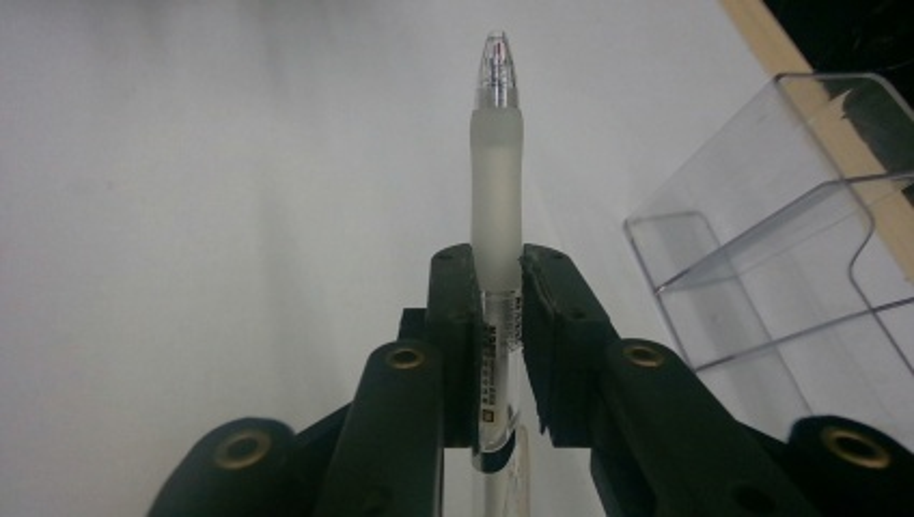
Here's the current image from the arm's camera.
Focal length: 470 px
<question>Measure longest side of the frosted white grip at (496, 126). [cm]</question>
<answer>around 3 cm</answer>
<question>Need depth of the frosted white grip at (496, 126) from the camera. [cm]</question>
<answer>The depth is 8 cm.</answer>
